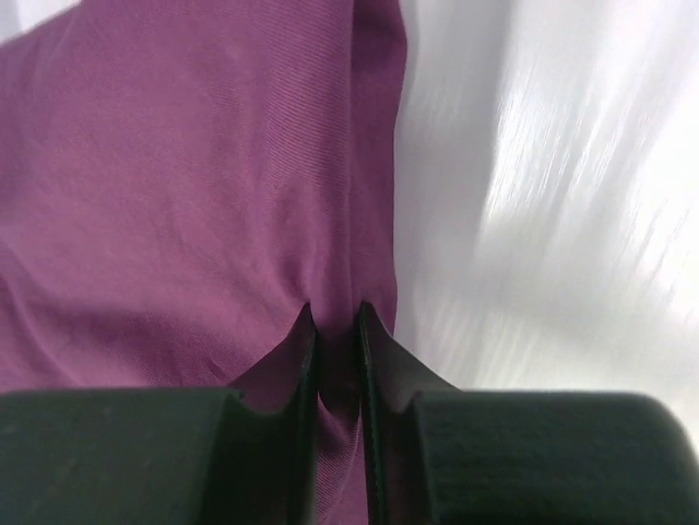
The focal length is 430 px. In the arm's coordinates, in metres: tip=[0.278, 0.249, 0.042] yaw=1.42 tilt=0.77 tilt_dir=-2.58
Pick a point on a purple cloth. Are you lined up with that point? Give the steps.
Purple cloth: at (198, 147)
Where the gripper would land if lowered straight down: (377, 294)
Gap right in the picture: about -0.065 m
Gap up in the picture: about 0.057 m
Picture right, in the arm's axes = (cos(yaw), sin(yaw)) = (cos(1.42), sin(1.42)) = (0.150, 0.989)
Picture up, in the arm's axes = (-sin(yaw), cos(yaw)) = (-0.989, 0.150)
Move = gap right * picture right + gap up * picture up = -0.065 * (0.150, 0.989) + 0.057 * (-0.989, 0.150) = (-0.066, -0.056) m
Goal = tip + move = (0.278, 0.249) + (-0.066, -0.056) = (0.212, 0.193) m
Distance to move = sqrt((-0.066)^2 + (-0.056)^2) = 0.087 m
Lined up (within 0.02 m)? 0.087 >= 0.02, so no
